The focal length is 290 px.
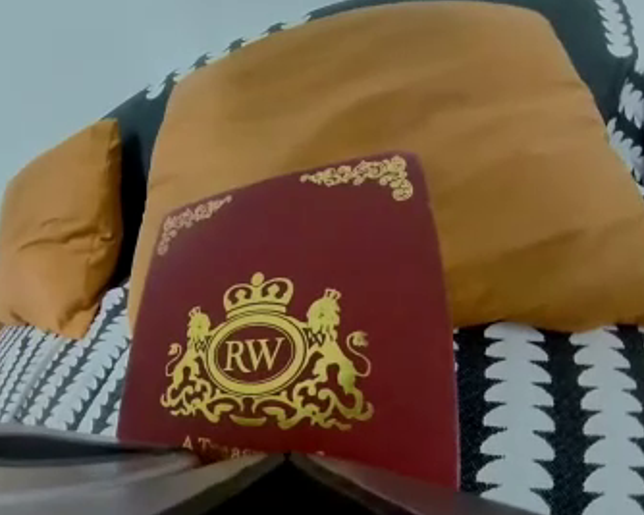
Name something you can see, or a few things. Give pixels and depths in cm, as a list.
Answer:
- cushion [454, 180]: 17.3 cm

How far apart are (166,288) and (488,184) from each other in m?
0.197

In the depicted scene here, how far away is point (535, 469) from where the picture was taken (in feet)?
0.383

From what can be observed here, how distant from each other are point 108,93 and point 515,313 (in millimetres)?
728

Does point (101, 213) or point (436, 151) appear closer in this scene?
point (436, 151)

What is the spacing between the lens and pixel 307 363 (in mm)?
106

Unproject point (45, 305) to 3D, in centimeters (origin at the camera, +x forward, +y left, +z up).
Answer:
(32.7, 41.4, -5.6)

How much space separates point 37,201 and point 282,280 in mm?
515

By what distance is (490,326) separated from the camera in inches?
7.60

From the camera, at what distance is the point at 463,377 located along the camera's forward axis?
0.170m

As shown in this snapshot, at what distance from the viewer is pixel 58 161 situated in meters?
0.383

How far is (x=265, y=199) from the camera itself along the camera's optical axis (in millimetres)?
155

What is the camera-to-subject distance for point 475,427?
0.474ft

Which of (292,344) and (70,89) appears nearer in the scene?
(292,344)

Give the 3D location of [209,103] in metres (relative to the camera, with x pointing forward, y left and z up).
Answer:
(0.287, 0.115, 0.167)

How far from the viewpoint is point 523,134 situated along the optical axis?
0.568 ft

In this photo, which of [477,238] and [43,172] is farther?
[43,172]

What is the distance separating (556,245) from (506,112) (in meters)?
0.098
